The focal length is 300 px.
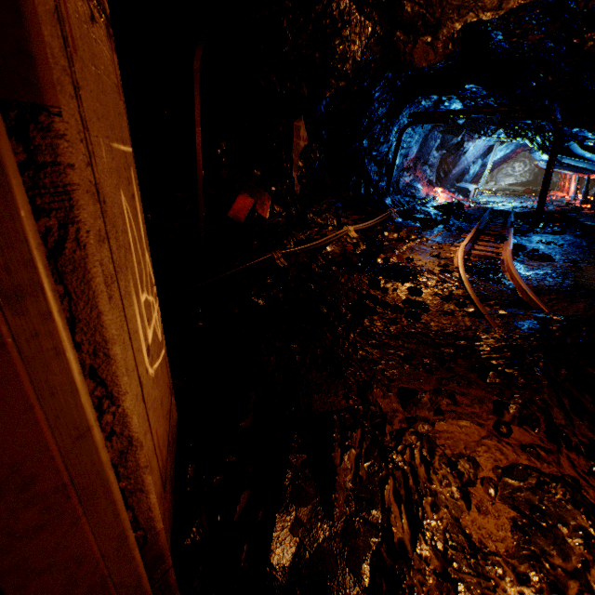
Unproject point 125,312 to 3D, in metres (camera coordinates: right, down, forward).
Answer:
(-0.64, 0.06, 1.10)

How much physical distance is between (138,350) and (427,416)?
2048 mm

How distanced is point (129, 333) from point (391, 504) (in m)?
1.65

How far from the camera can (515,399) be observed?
2295 mm

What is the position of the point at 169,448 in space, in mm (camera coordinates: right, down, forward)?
(-775, 916, 1805)

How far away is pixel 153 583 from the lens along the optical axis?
3.87ft

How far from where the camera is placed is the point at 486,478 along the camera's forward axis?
1.83 meters

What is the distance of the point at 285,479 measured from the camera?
174 cm

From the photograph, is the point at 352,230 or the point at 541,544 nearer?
the point at 541,544

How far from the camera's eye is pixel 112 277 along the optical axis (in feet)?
3.22

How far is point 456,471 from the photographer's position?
1.81 metres

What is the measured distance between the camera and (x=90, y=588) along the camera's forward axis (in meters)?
0.87

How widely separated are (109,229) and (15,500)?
2.51 feet

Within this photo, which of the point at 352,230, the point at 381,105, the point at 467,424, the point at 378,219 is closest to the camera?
the point at 467,424

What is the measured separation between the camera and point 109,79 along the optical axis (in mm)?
1232

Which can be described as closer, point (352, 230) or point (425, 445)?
point (425, 445)

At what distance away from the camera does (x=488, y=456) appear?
1982mm

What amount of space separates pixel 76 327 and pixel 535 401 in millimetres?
3085

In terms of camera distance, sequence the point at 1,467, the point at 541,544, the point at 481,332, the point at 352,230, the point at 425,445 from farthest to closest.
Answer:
1. the point at 352,230
2. the point at 481,332
3. the point at 425,445
4. the point at 541,544
5. the point at 1,467

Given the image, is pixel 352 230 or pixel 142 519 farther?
pixel 352 230

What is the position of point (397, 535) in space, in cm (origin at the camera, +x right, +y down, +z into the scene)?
(51, 121, 152)

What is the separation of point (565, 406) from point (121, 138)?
349cm

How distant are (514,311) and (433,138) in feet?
54.3
